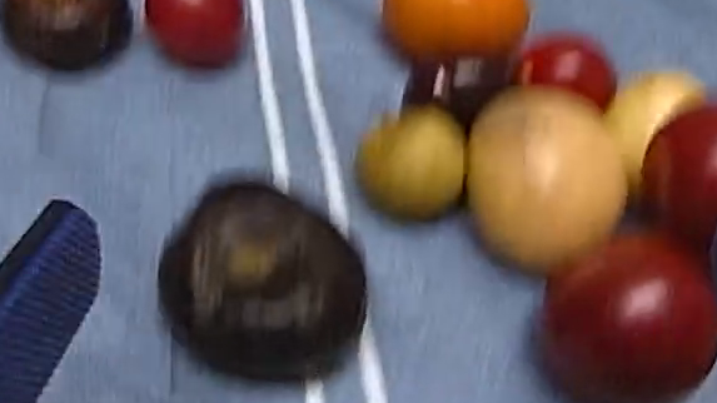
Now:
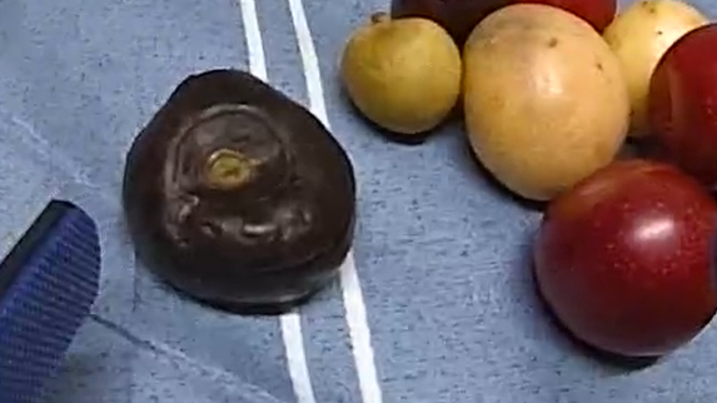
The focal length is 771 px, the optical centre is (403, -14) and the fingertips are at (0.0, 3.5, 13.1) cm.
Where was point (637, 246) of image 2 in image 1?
[635, 311]
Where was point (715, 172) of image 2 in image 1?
[703, 242]
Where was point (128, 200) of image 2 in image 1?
[163, 292]
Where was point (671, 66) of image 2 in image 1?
[663, 144]
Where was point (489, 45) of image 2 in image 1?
[491, 134]
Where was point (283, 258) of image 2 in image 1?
[302, 336]
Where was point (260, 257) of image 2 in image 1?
[281, 335]
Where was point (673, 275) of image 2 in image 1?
[671, 337]
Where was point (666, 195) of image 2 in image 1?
[661, 262]
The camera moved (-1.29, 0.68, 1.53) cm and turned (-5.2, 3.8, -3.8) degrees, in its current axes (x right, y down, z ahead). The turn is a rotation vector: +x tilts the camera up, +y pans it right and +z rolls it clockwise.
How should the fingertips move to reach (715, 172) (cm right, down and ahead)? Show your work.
In image 1: (703, 242)
Lens distortion: significant, but it mostly cancels in the depth
Without the rotation = (703, 242) rotated by (5.2, -3.8, 3.8) degrees = (624, 178)
Parallax in x = 624 - 715 = -91 px
Pixels from centre = 624 - 403 = 221 px
Depth = (focal length · move right - pixels from centre · move ahead) / parallax = (771 · (-1.29) - 221 · 1.53) / (-91) = (-994.59 - 338.13) / (-91) = -1332.72 / (-91) = 14.6 cm
Right of the camera ≈ 6.4 cm
Down from the camera ≈ 3.8 cm
Offset = (right, down, depth) - fingertips = (6.4, 3.8, 14.6) - (0.0, 3.5, 13.1) = (6.4, 0.3, 1.5) cm
Would closing now pinch that exact spot? no
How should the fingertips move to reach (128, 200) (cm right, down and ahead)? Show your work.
In image 1: (163, 292)
Lens distortion: too large to triangulate
Depth by eye ≈ 13.7 cm
Right of the camera ≈ -5.3 cm
Down from the camera ≈ 4.1 cm
Offset = (right, down, depth) - fingertips = (-5.3, 4.1, 13.7) - (0.0, 3.5, 13.1) = (-5.3, 0.6, 0.6) cm
Would closing now pinch that exact spot? no
